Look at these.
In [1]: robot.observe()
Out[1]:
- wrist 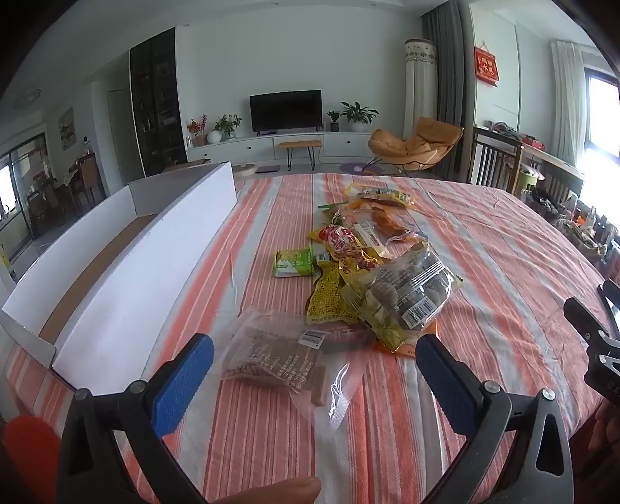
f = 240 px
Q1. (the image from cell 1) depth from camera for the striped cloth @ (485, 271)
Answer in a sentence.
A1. The camera sees the striped cloth @ (485, 271) at a depth of 293 mm.

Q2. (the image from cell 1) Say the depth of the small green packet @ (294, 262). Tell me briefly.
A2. The small green packet @ (294, 262) sits 314 mm from the camera.

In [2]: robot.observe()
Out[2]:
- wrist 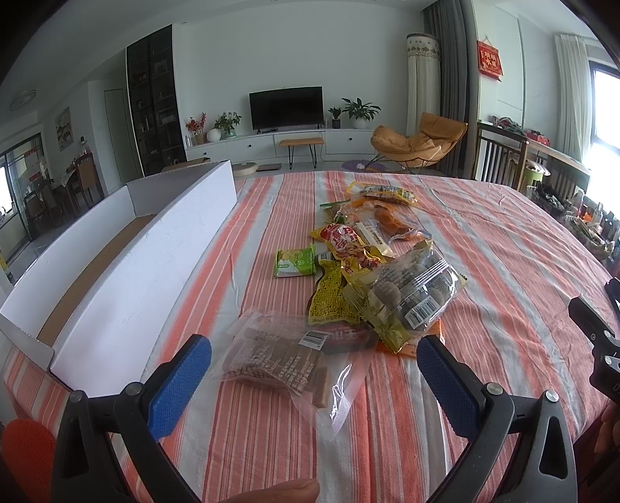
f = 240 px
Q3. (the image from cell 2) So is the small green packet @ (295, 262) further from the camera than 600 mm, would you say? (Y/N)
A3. N

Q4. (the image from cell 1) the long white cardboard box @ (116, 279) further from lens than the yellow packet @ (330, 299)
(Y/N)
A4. N

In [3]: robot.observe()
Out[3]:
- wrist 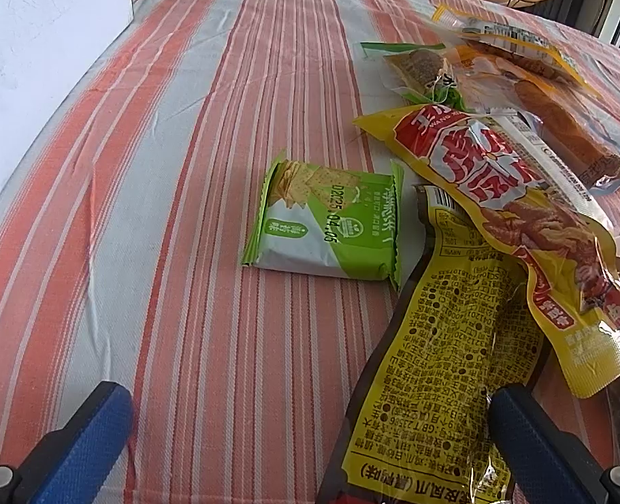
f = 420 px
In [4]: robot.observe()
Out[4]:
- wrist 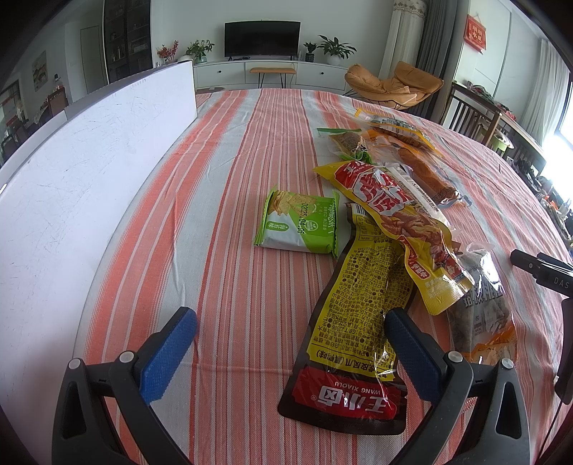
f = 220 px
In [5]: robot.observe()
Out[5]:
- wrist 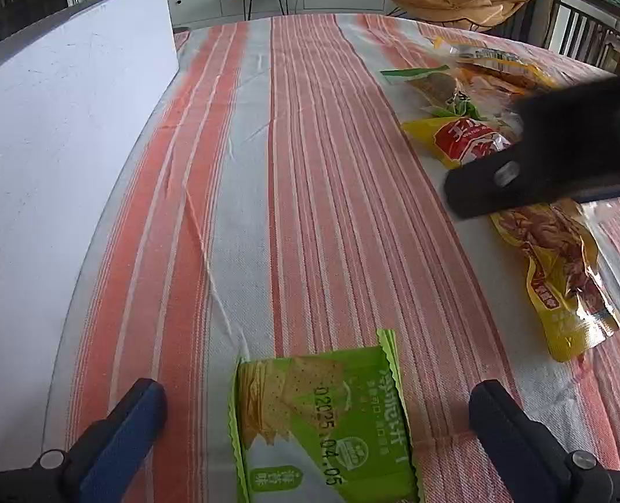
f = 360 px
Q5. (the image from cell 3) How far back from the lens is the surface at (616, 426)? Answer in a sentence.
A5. The surface at (616, 426) has a depth from the camera of 108 mm.

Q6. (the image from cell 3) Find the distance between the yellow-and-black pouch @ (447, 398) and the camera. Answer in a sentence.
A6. Along the camera's viewing axis, the yellow-and-black pouch @ (447, 398) is 107 mm out.

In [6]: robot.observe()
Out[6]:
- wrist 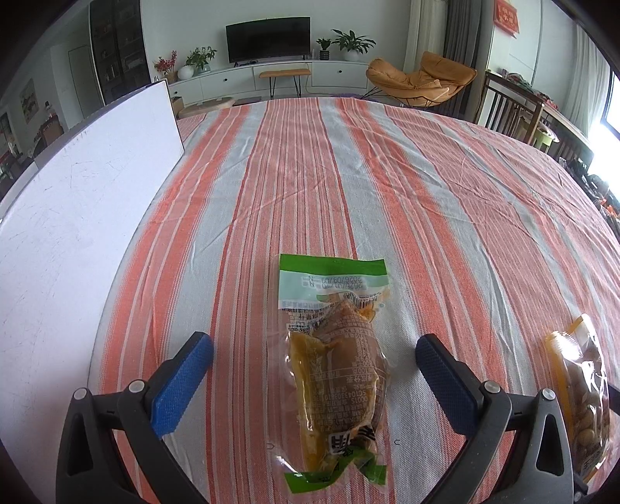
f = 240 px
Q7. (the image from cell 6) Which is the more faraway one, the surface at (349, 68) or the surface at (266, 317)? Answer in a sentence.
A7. Between the surface at (266, 317) and the surface at (349, 68), the one that lies farther from the camera is the surface at (349, 68).

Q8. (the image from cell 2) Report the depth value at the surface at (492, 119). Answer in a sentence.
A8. From where the picture was taken, the surface at (492, 119) is about 1688 mm away.

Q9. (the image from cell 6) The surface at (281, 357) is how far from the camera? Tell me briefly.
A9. The surface at (281, 357) is at a depth of 107 mm.

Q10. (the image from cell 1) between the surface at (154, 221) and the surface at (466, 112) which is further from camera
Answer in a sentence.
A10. Depth comparison of the surface at (154, 221) and the surface at (466, 112): the farther is the surface at (466, 112).

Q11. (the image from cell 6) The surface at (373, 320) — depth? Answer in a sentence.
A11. Relative to the camera, the surface at (373, 320) sits at a depth of 118 mm.

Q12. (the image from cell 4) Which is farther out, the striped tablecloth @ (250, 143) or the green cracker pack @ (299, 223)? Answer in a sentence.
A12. Comparing the striped tablecloth @ (250, 143) with the green cracker pack @ (299, 223), the object at greater depth is the striped tablecloth.

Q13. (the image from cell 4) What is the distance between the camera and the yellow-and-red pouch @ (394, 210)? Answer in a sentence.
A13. From the lens, the yellow-and-red pouch @ (394, 210) is about 143 mm away.

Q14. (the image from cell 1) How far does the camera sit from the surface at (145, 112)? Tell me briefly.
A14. The surface at (145, 112) is at a depth of 2138 mm.

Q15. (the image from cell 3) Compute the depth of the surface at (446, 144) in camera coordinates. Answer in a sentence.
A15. Along the camera's viewing axis, the surface at (446, 144) is 172 mm out.

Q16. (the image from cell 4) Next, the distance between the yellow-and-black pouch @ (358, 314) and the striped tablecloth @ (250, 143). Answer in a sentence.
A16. A string stretched from the yellow-and-black pouch @ (358, 314) to the striped tablecloth @ (250, 143) would measure 212 mm.

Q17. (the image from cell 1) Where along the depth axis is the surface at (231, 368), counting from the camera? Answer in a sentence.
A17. Along the camera's viewing axis, the surface at (231, 368) is 188 mm out.

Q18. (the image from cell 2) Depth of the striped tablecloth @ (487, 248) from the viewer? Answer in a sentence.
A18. The z-distance from the camera to the striped tablecloth @ (487, 248) is 333 mm.

